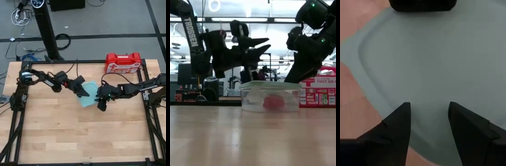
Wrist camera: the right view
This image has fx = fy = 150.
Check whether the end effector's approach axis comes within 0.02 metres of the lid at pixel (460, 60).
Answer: nope
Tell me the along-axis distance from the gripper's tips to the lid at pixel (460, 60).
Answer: 43 millimetres
